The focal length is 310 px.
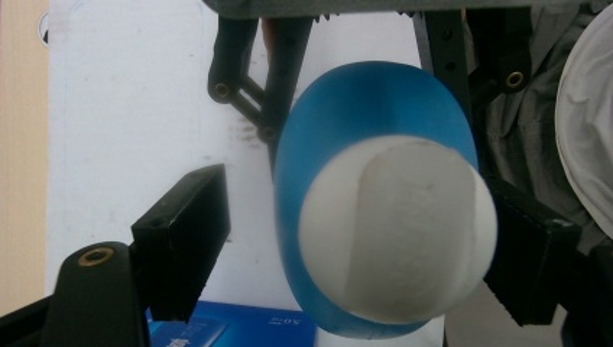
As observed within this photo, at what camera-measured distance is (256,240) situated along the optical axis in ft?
1.233

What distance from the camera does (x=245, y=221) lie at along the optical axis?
0.377 m

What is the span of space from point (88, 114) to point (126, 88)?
0.198 feet

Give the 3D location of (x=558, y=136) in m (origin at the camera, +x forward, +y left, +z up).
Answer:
(0.408, -0.330, 0.049)

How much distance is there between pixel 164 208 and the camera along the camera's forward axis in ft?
0.306

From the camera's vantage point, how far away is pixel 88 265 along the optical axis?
0.078 m

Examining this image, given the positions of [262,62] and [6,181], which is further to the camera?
[6,181]

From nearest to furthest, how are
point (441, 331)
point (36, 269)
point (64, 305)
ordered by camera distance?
point (64, 305) < point (441, 331) < point (36, 269)

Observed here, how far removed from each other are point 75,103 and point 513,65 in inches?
18.66

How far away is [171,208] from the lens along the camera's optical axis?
0.094 metres

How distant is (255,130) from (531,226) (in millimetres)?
315

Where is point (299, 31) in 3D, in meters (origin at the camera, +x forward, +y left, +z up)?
(0.076, 0.002, 0.035)

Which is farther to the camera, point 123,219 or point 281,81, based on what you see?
point 123,219

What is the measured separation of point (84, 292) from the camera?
6.8 centimetres

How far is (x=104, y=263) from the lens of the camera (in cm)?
7.8

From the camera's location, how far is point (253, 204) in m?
0.375

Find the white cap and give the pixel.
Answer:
[396,229]

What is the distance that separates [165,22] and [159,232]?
0.383 metres
